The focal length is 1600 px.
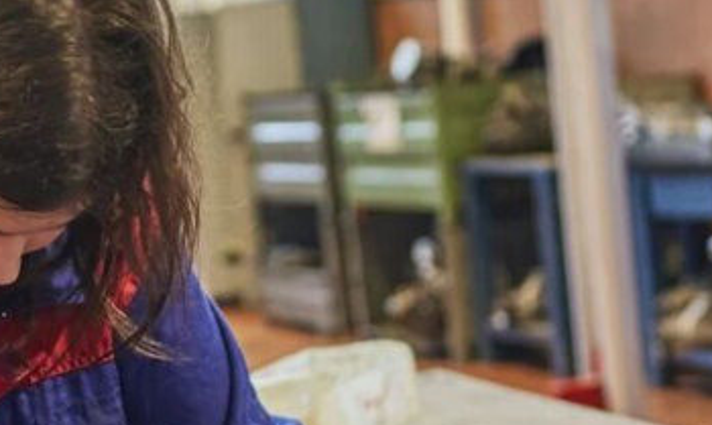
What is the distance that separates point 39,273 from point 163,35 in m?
0.19

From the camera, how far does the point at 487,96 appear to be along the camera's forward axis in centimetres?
456

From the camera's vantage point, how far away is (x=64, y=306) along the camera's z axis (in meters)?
1.09

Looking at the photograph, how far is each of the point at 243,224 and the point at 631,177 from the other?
7.81 ft

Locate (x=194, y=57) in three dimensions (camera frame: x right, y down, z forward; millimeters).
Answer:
(-112, -107, 1130)

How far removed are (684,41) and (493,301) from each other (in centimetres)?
93

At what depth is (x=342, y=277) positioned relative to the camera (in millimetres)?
5214

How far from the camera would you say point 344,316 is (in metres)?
5.24

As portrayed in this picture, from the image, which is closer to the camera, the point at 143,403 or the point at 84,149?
the point at 84,149

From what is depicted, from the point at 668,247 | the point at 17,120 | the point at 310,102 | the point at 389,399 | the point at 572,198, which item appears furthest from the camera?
the point at 310,102

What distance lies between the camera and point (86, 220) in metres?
1.07

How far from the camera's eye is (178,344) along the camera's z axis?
3.85ft

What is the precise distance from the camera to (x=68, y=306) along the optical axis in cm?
109

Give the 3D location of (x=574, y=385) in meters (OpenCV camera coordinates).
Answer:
(0.40, 0.31, 2.87)

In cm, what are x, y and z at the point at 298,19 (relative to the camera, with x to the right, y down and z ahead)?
(-20, -67, 563)

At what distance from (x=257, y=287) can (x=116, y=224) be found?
4.88m

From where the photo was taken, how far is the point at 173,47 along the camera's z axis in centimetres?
103

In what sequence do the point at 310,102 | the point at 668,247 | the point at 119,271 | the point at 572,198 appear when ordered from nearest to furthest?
the point at 119,271 → the point at 572,198 → the point at 668,247 → the point at 310,102

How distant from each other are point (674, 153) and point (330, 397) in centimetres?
198

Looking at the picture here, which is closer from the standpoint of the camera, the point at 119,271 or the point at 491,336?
the point at 119,271

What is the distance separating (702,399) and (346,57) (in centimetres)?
235

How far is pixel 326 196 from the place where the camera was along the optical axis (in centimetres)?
518
